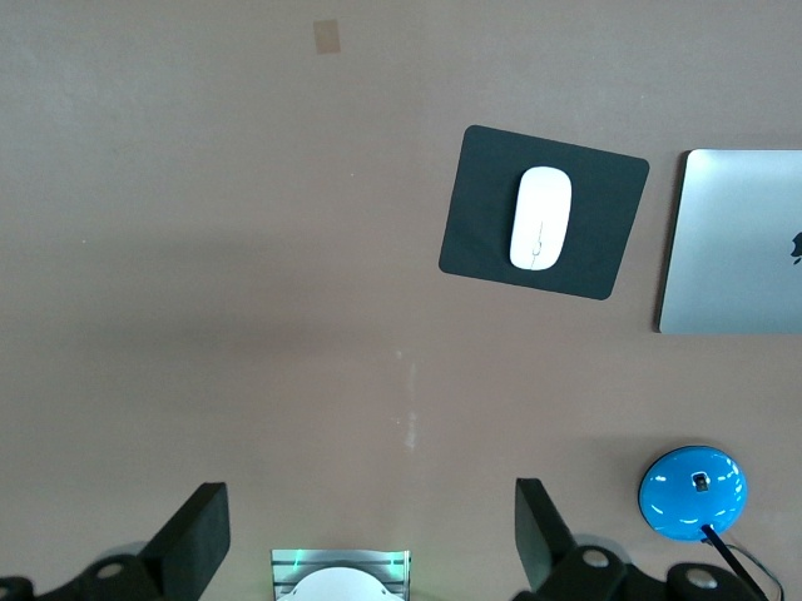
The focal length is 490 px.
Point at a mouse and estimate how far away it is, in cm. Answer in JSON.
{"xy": [540, 219], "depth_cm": 52.3}
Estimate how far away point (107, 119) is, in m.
0.502
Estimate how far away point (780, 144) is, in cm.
52.5
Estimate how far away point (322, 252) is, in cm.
54.9
